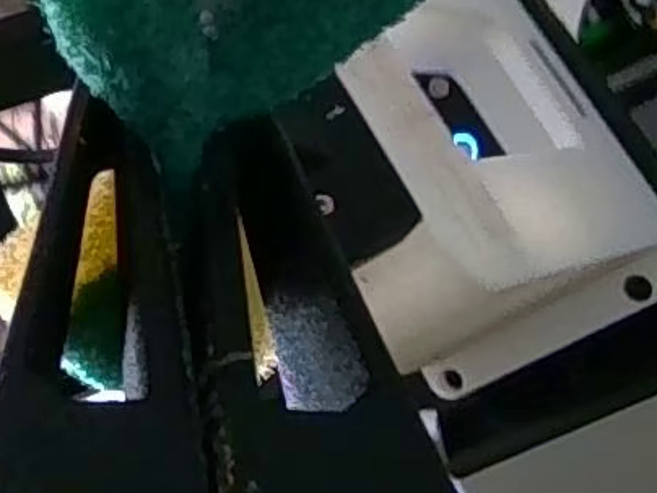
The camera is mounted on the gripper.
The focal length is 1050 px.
Operator: What's the range from the camera to the point at (x=635, y=187)? Use centimeters. Leave out the unit.
Robot: 50.1
Operator: What's the distance from my viewpoint to the point at (x=265, y=267)? Use centimeters. Leave out the unit.
Robot: 10.8
Operator: Give the range difference of the point at (x=626, y=7) relative to the point at (x=509, y=223). Use centimeters. Leave out the unit.
Robot: 89.2
Operator: Check: the point at (x=566, y=111) nearer than 22 cm to camera?
Robot: Nope.
Operator: Which is the more distant of the point at (x=147, y=212) and the point at (x=552, y=322)?
Robot: point at (x=552, y=322)
Operator: How long would a straight line from the point at (x=626, y=7) to the point at (x=265, y=267) be? Use centimeters. Leave out the unit.
Robot: 120.3
